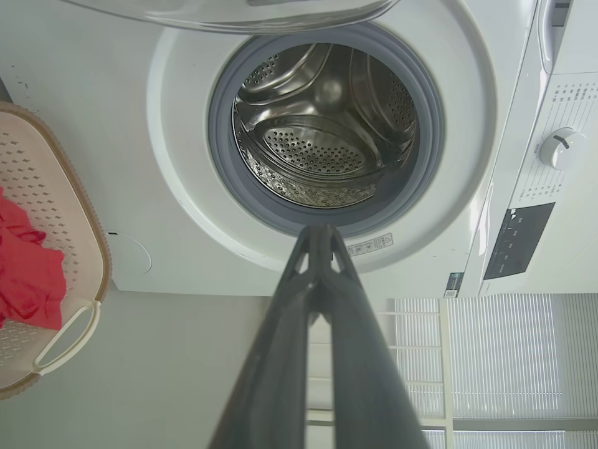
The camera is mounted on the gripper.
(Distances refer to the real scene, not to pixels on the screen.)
distance from the point at (481, 85) to the point at (484, 244): 267 millimetres
farther from lens, the point at (7, 31) or the point at (329, 131): The point at (329, 131)
the point at (508, 173) → the point at (7, 31) length: 725 millimetres
est. distance the point at (433, 92) to the point at (463, 125): 64 millimetres
